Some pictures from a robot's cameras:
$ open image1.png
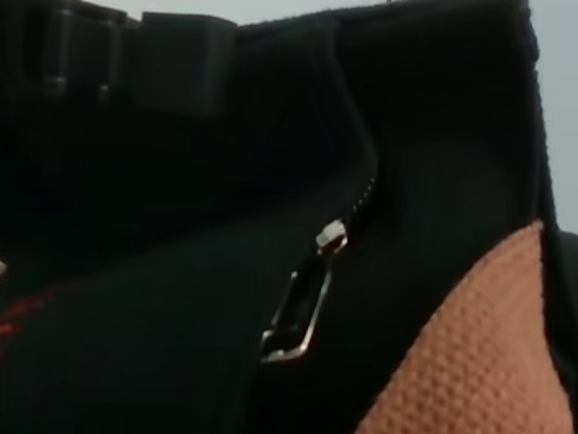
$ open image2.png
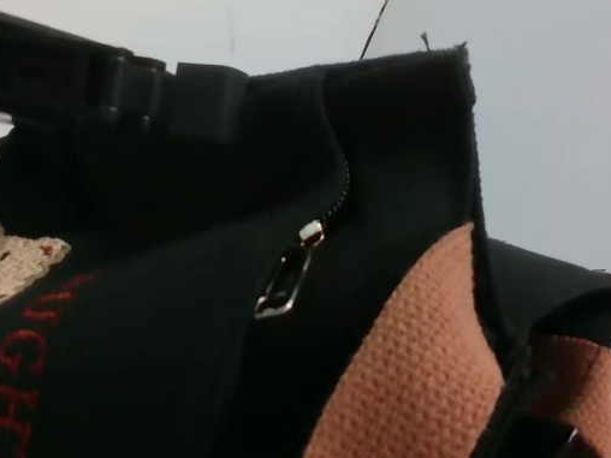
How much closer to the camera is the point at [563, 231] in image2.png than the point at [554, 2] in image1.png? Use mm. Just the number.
108

